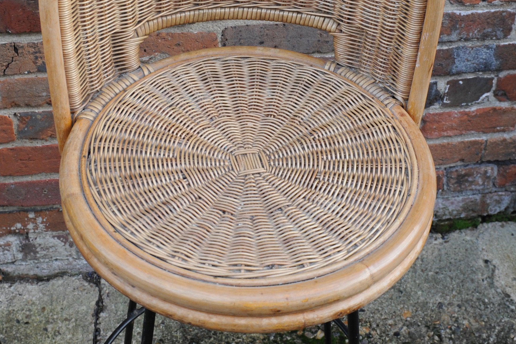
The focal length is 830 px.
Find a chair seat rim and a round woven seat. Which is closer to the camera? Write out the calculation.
Chair seat rim: pixel (242, 292), depth: about 87.3 cm
Round woven seat: pixel (246, 186), depth: about 100.6 cm
Compare the depths: 87.3 < 100.6
Answer: chair seat rim
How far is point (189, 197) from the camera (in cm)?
98.4
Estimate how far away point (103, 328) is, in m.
1.42
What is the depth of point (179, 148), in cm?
104.2
